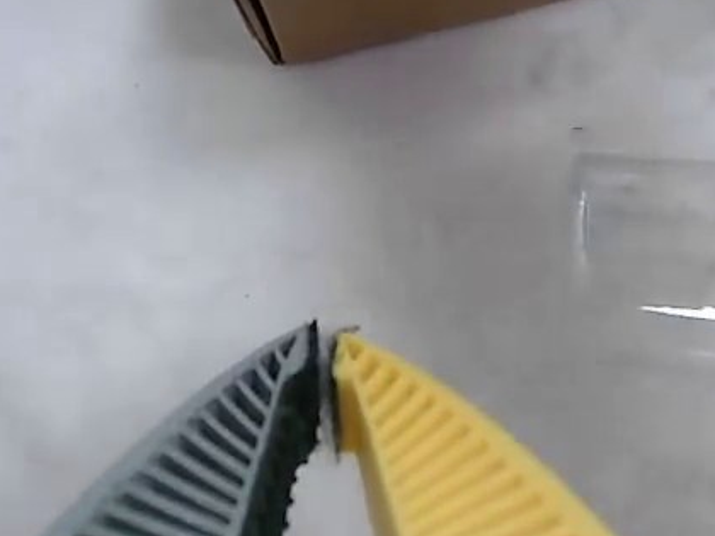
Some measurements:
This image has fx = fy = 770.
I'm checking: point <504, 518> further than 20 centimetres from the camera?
no
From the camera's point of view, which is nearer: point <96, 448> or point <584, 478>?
point <584, 478>
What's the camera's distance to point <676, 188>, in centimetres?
17.4 centimetres
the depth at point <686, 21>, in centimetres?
19.0 centimetres
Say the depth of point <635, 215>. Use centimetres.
17.4 centimetres
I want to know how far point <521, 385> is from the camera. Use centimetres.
16.5 centimetres
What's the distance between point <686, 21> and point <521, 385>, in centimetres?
10.3 centimetres
